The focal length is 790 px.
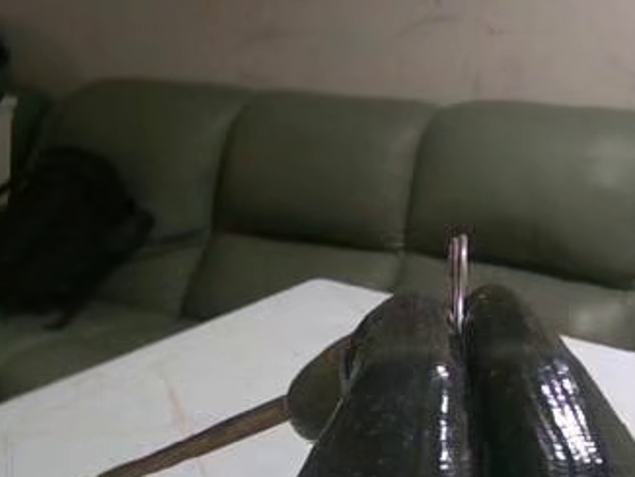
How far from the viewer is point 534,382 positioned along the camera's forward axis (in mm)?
70

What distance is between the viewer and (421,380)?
0.230 feet

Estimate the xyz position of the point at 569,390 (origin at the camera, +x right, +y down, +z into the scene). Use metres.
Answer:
(0.023, 0.014, 0.069)

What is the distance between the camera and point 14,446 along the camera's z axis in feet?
1.638

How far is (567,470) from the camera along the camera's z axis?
0.203ft

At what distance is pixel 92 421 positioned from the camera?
53.8cm

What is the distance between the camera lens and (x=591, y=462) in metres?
0.062

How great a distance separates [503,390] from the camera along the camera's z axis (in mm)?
71

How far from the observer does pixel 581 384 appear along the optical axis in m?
0.071

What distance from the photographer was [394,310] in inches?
3.57
